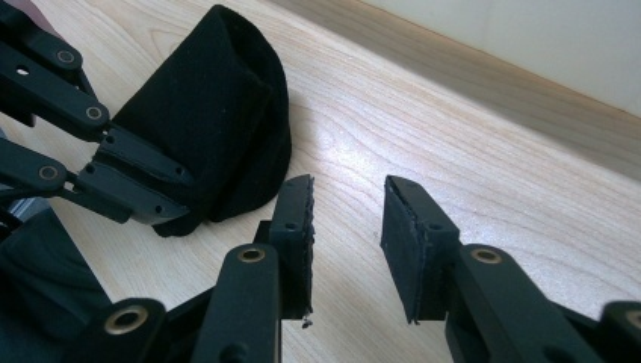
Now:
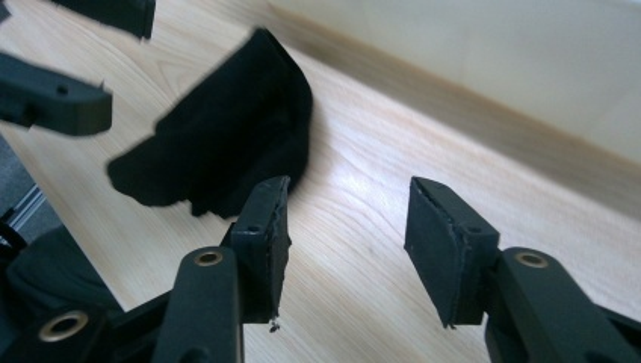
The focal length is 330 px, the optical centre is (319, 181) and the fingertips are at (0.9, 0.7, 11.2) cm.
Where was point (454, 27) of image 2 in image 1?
out of view
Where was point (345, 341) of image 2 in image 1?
[343, 333]
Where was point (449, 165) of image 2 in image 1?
[467, 141]
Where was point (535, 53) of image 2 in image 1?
out of view
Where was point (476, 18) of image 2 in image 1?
out of view
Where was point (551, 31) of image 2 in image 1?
out of view
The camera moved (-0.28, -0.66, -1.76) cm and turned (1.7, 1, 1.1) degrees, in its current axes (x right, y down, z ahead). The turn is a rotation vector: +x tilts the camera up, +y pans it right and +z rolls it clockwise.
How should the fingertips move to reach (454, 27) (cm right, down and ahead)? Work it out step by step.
In image 1: out of view, so can't triangulate
Depth ≈ 13.6 cm
Right of the camera = (x − centre x) × depth / focal length = (454 − 319) × 13.6 / 330 = 5.6 cm
Down from the camera = (y − centre y) × depth / focal length = (27 − 181) × 13.6 / 330 = -6.3 cm
Offset = (right, down, depth) − fingertips = (5.6, -6.3, 13.6) − (0.9, 0.7, 11.2) = (4.7, -7.0, 2.4) cm
Is that point where the fingertips would close? no
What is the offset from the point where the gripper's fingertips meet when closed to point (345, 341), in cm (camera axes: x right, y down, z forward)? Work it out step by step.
In image 1: (343, 333)
Lens distortion: small
Without the rotation = (343, 333) rotated by (-1.7, -1, -1.1) degrees = (341, 344)
Parallax in x = 341 − 345 = -4 px, too small to triangulate
Depth ≈ 14.6 cm
Right of the camera = (x − centre x) × depth / focal length = (345 − 319) × 14.6 / 330 = 1.2 cm
Down from the camera = (y − centre y) × depth / focal length = (341 − 181) × 14.6 / 330 = 7.1 cm
Offset = (right, down, depth) − fingertips = (1.2, 7.1, 14.6) − (0.9, 0.7, 11.2) = (0.3, 6.4, 3.4) cm
Is that point where the fingertips would close? no
